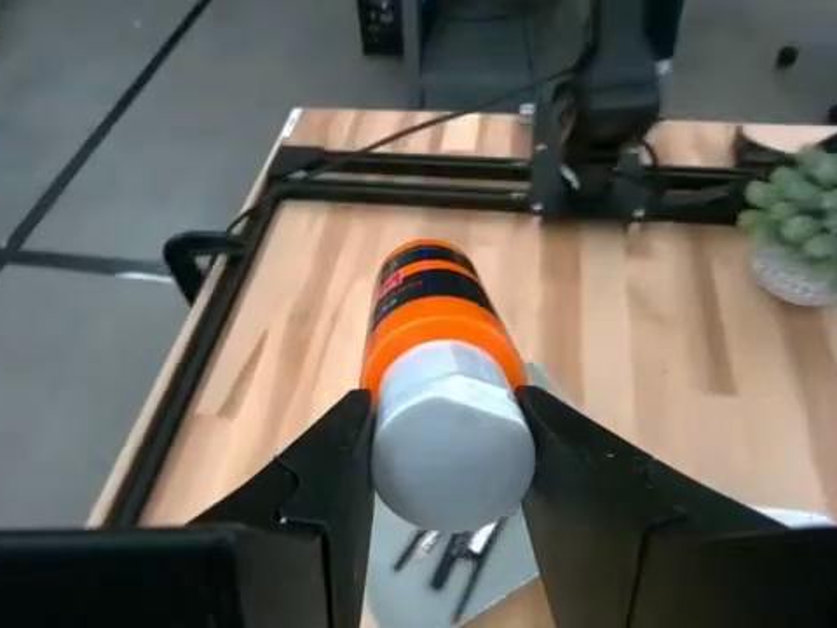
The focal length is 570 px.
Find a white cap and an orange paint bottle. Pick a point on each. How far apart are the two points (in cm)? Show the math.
White cap: at (454, 442), depth ≈ 8.7 cm
Orange paint bottle: at (442, 375), depth ≈ 9.0 cm
Gap in the image plane ≈ 1.0 cm
Depth gap = 9.0 − 8.7 = 0.3 cm
Total distance = √(gap in the image plane² + depth gap²) = √(1.0² + 0.3²) = 1.0 cm
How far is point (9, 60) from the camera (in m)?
2.938
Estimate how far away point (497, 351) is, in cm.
10.6
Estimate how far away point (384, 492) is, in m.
0.090
